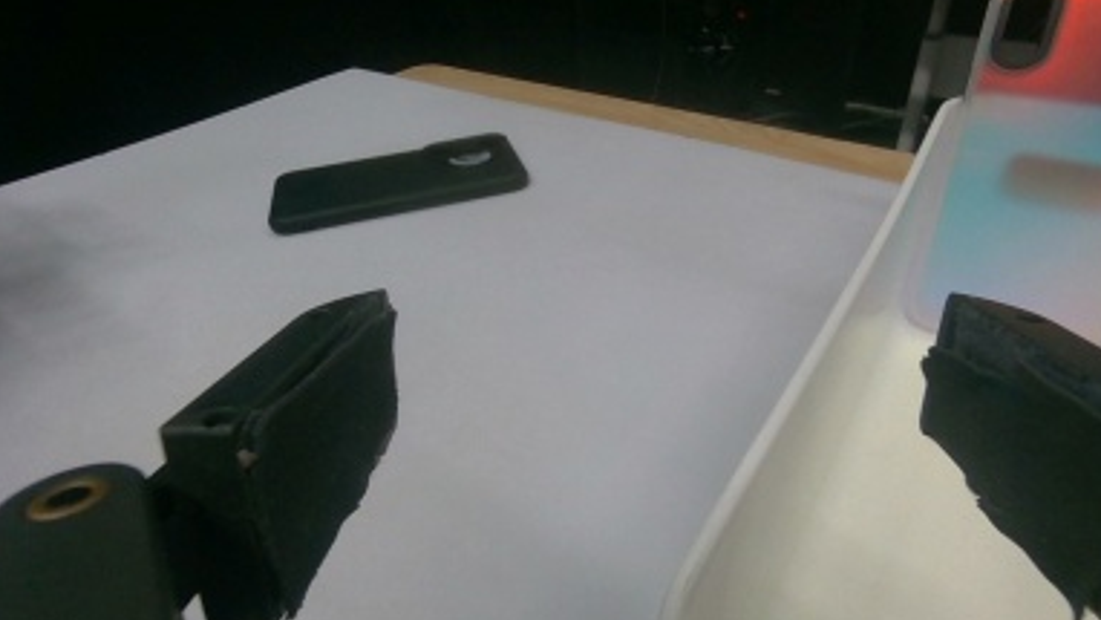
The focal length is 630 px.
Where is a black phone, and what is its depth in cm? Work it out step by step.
Location: (396, 180)
Opposite edges: (271, 208), (517, 158)
Size in pixels = sqrt((517 - 271)**2 + (208 - 158)**2) = 251 px
Physical size ~ 16.0 cm
Distance from the camera = focal length * physical size / size in pixels = 630 * 16.0 / 251 = 40.2 cm
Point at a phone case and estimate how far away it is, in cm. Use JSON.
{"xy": [1070, 148], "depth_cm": 24.1}
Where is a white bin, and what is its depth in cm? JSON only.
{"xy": [791, 422], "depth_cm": 12.0}
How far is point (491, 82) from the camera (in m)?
0.658
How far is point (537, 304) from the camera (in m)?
0.316
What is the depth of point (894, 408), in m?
0.247
